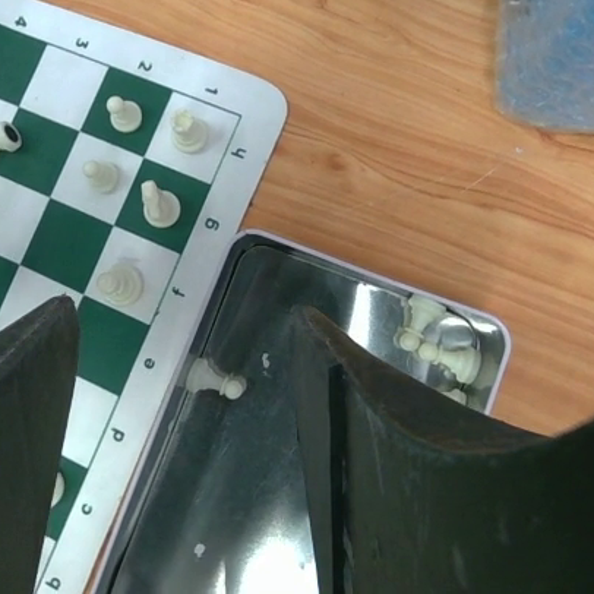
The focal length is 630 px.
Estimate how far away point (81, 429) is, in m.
0.300
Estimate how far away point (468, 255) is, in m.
0.286
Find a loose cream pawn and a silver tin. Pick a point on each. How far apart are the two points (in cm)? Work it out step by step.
Loose cream pawn: at (212, 382), depth ≈ 29.3 cm
Silver tin: at (221, 508), depth ≈ 28.5 cm
Difference across the image ≈ 5.6 cm
Depth difference = 29.3 − 28.5 = 0.8 cm
Total distance = √(difference across the image² + depth difference²) = √(5.6² + 0.8²) = 5.7 cm
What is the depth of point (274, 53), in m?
0.312
